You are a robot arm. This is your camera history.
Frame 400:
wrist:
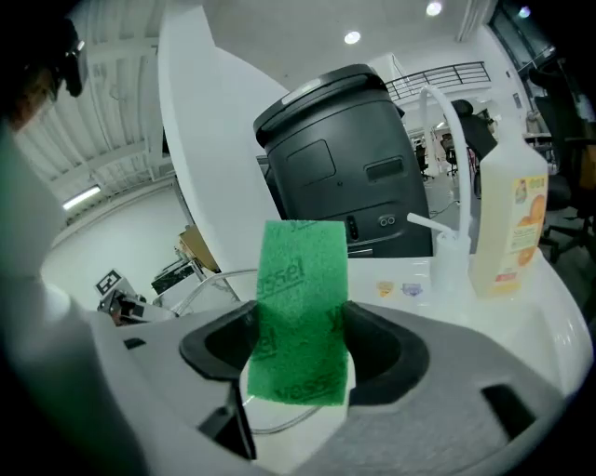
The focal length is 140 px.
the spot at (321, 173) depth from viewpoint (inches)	17.2
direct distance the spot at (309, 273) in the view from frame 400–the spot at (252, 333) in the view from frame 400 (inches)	2.6
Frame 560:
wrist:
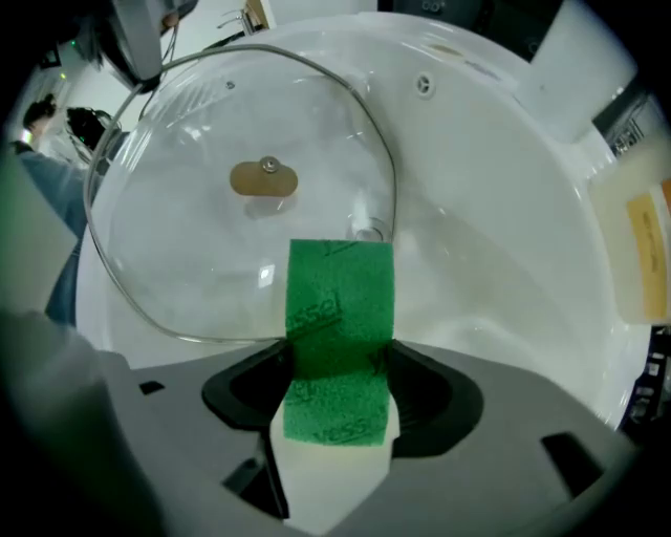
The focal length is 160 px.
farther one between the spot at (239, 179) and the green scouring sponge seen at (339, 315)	spot at (239, 179)
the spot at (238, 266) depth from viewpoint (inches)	6.9
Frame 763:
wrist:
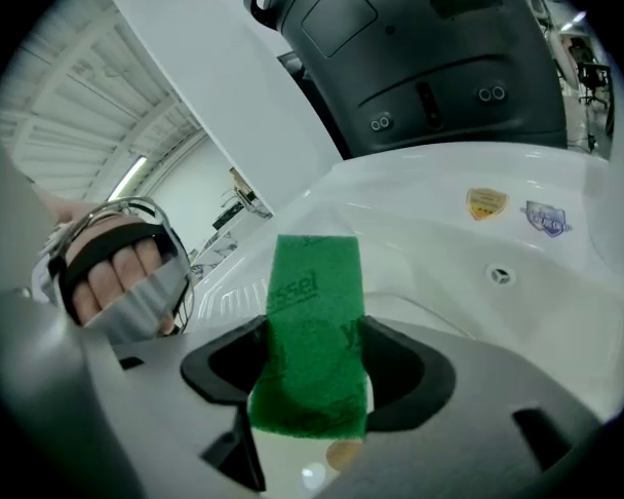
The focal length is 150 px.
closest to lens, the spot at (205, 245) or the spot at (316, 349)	spot at (316, 349)
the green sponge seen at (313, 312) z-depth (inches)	3.8
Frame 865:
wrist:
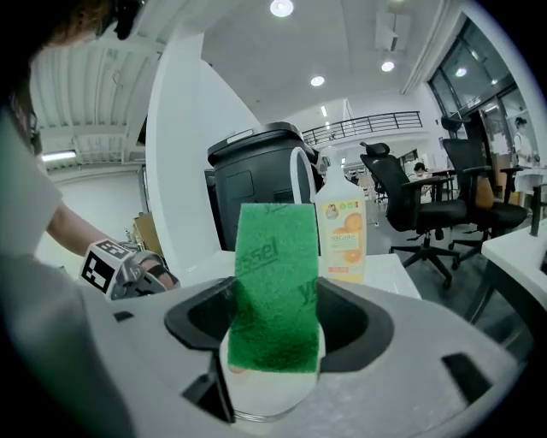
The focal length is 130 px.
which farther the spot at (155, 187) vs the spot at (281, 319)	spot at (155, 187)
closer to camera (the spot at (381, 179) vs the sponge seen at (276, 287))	sponge seen at (276, 287)
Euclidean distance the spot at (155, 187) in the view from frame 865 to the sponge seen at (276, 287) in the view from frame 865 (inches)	24.8
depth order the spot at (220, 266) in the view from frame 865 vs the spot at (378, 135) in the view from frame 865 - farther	spot at (378, 135) in the view from frame 865
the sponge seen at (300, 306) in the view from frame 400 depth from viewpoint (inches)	4.2
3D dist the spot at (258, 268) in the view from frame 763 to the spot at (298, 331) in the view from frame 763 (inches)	9.0
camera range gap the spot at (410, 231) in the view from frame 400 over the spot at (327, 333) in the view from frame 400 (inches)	11.4
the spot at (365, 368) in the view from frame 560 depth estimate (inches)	3.4
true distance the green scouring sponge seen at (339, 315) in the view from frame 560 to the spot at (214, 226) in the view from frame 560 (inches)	7.3
